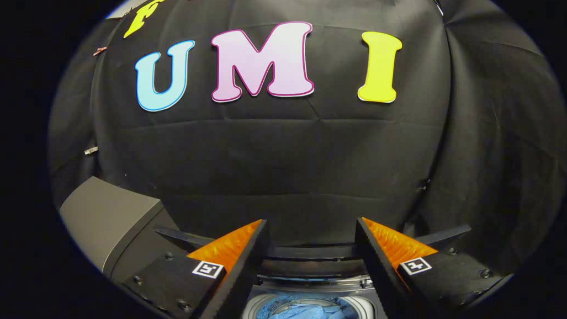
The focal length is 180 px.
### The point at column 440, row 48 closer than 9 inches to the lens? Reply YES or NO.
NO

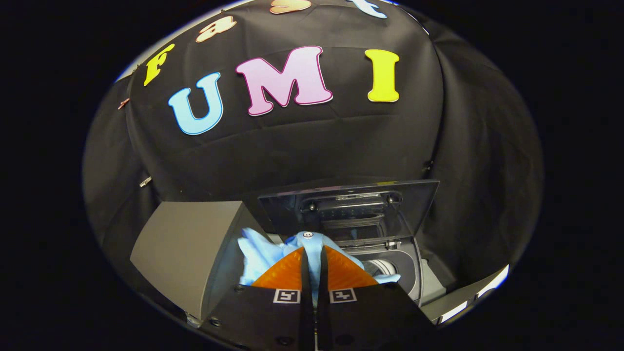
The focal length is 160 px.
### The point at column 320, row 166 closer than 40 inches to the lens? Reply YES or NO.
YES

